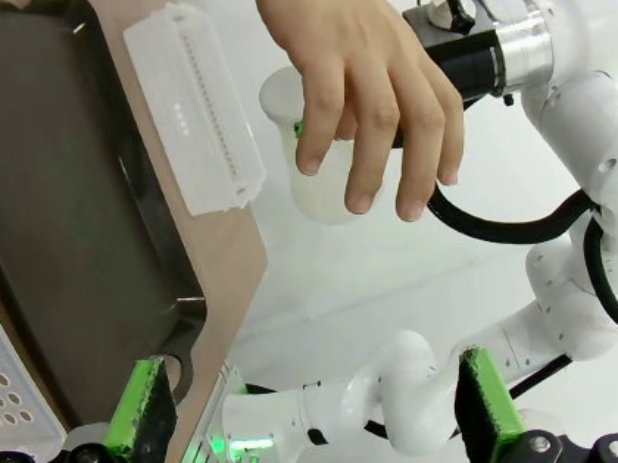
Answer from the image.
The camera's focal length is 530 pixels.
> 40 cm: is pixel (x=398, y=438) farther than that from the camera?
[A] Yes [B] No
[A]
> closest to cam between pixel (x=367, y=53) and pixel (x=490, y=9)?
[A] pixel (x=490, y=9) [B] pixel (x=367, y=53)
[B]
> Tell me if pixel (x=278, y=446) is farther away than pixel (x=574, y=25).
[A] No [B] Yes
[B]
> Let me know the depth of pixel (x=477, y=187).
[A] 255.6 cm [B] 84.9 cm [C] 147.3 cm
[C]
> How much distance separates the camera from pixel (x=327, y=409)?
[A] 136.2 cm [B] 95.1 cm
[B]
